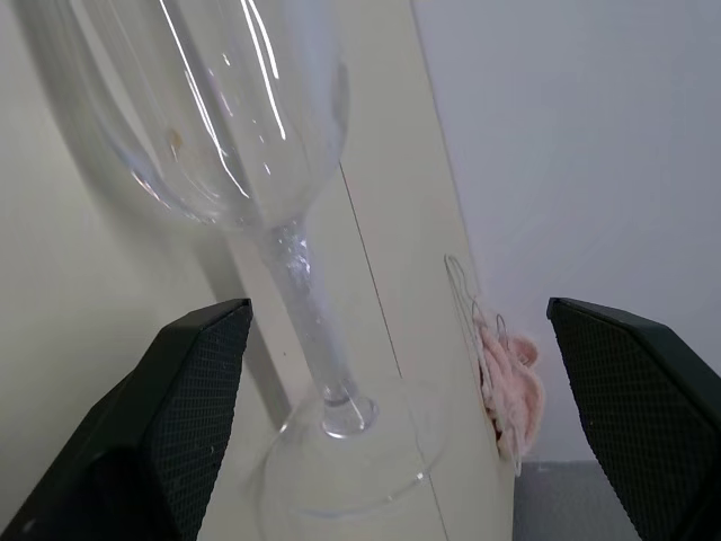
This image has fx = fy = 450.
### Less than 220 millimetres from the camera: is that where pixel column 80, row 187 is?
yep

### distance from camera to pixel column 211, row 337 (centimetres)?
It's about 8 centimetres away.

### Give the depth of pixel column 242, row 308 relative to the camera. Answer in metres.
The depth is 0.10 metres.

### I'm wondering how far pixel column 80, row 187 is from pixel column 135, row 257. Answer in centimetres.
It's about 2 centimetres.

